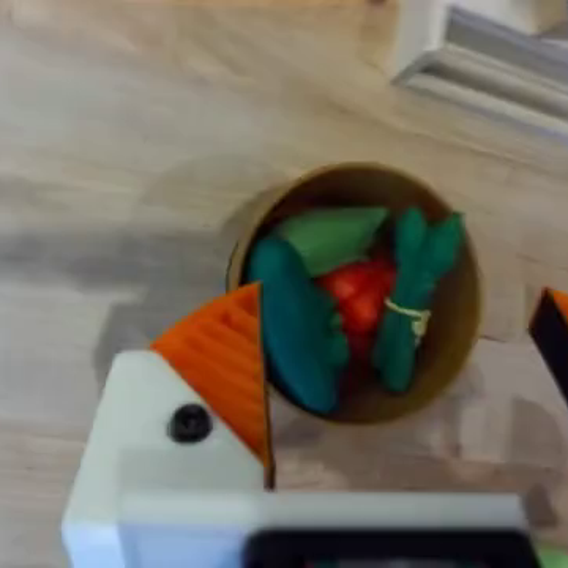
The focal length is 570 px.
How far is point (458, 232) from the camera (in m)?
0.285
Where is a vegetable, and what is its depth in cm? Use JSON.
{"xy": [297, 328], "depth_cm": 27.8}
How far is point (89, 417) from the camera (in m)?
0.345
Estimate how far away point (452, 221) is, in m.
0.284
